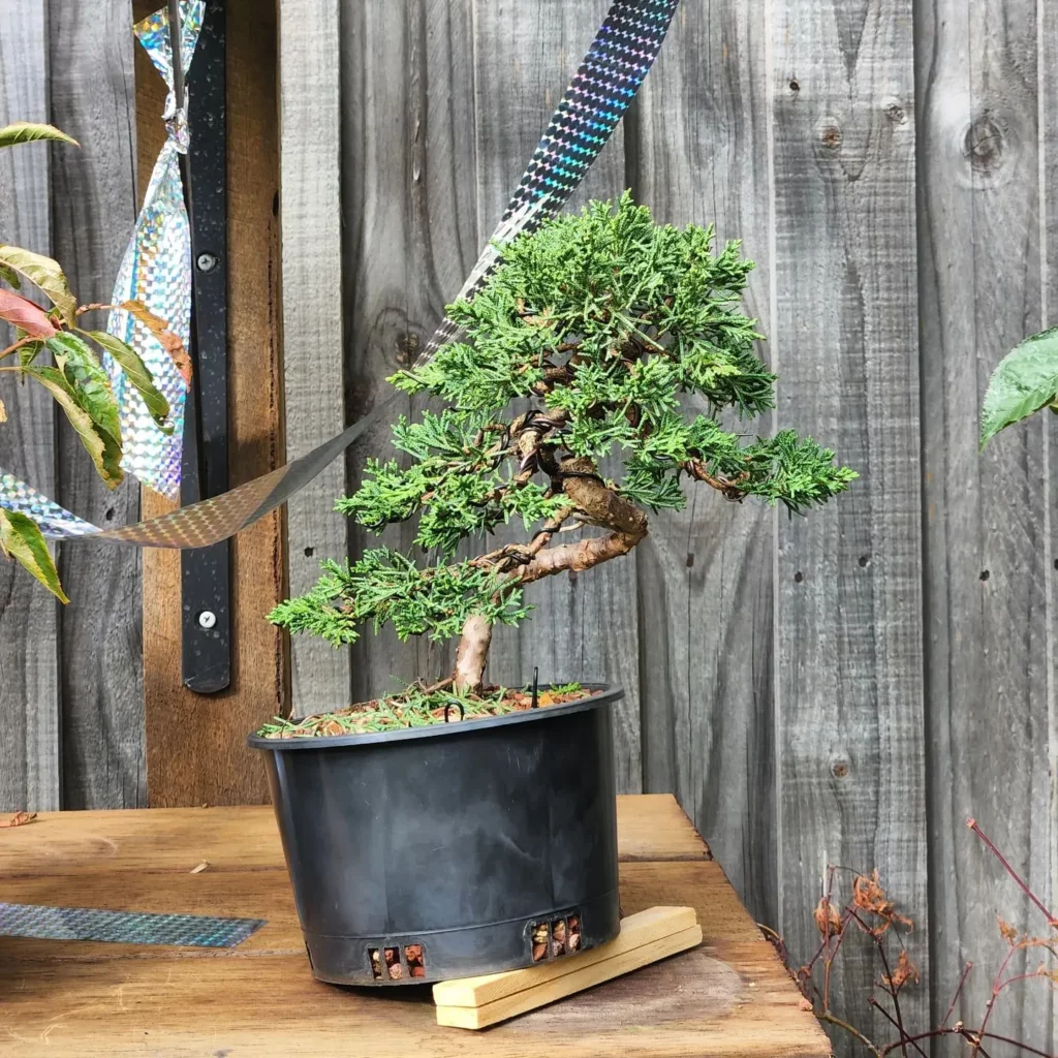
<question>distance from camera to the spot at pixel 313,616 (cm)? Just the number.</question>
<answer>93.1</answer>
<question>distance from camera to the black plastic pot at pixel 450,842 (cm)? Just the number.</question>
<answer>85.9</answer>
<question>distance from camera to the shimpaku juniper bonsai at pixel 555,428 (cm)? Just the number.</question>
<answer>91.9</answer>
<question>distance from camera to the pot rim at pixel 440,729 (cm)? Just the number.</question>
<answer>85.1</answer>
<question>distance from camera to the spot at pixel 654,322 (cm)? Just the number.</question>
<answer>89.0</answer>
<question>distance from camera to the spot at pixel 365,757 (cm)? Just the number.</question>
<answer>86.2</answer>
